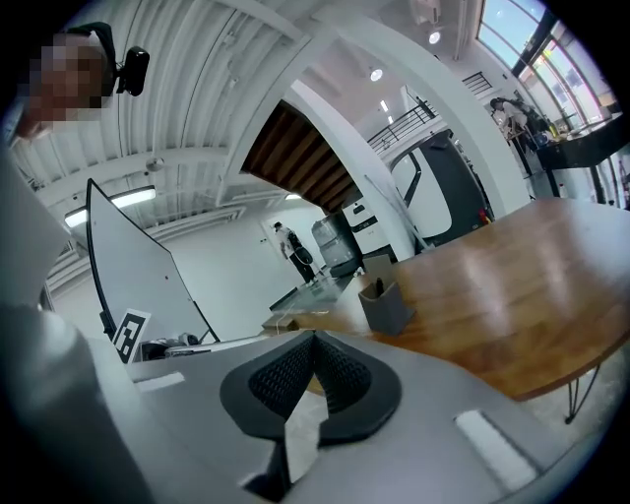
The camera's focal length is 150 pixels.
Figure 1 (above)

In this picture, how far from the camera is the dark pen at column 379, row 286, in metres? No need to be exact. Approximately 0.3m.
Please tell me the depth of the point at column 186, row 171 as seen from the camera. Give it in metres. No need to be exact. It's roughly 1.6m from the lens.
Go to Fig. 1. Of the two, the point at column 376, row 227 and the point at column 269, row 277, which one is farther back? The point at column 269, row 277 is the more distant one.
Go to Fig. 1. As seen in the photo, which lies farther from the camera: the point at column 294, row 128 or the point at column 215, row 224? The point at column 215, row 224 is more distant.
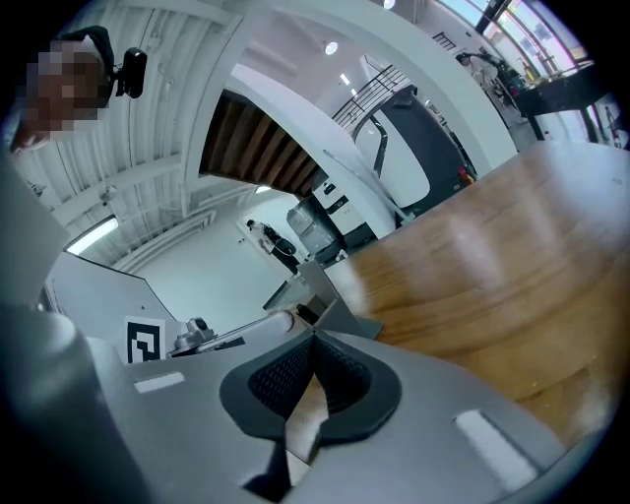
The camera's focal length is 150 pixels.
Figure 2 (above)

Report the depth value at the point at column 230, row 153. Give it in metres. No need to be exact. The camera is 1.8m from the point at column 230, row 153.
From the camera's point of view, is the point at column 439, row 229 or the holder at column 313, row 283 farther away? The point at column 439, row 229.
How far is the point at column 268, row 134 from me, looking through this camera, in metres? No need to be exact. The camera is 1.8m from the point at column 268, row 134.
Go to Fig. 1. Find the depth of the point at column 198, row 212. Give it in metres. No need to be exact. Maybe 2.6m.
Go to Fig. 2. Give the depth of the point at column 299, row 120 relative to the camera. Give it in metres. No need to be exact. About 1.0m.
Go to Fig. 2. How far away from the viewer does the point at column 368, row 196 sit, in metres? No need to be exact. Depth: 1.2m.
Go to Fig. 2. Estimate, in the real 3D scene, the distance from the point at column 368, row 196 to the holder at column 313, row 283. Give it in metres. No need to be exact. Around 1.1m.
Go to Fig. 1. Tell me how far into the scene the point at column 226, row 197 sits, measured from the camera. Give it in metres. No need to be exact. 2.5m from the camera.
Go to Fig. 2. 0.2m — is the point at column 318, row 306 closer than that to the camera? No
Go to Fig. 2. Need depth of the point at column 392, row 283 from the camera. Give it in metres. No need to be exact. About 0.3m from the camera.
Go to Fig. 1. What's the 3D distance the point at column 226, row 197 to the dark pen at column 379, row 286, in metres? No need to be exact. The distance is about 3.1m.
